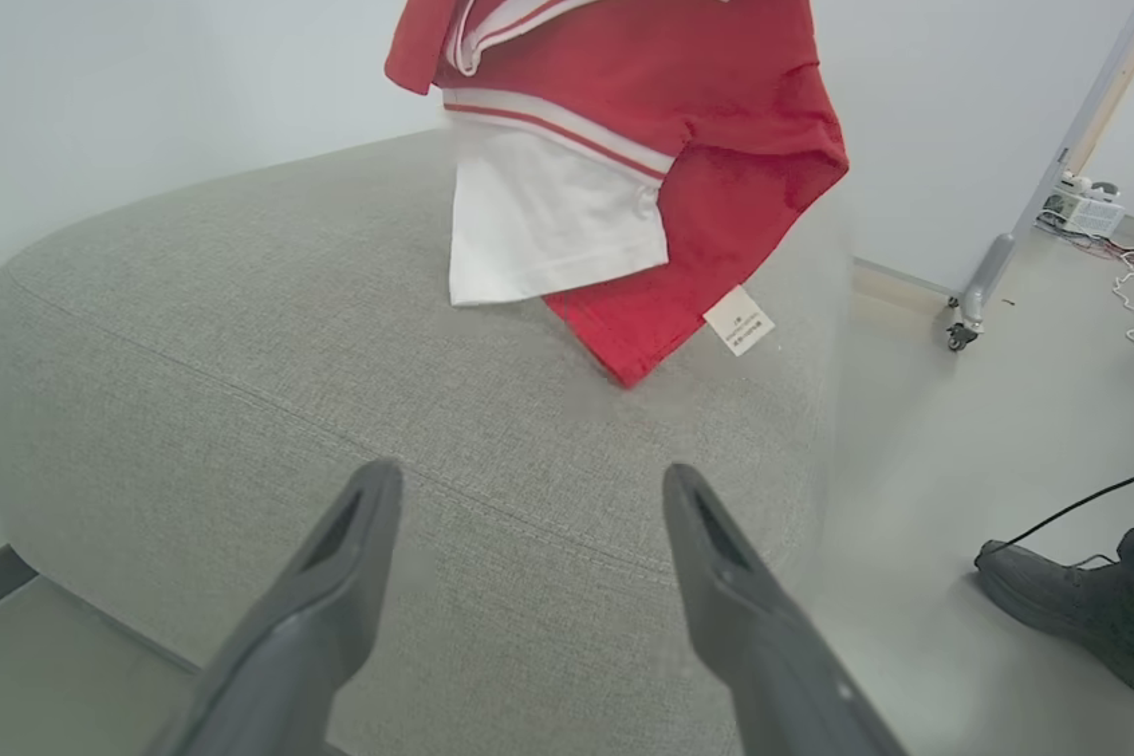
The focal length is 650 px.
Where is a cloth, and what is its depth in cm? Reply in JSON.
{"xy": [619, 60], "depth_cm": 32.2}
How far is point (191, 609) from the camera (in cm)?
40.8
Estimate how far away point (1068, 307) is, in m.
2.12
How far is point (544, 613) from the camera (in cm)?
31.2
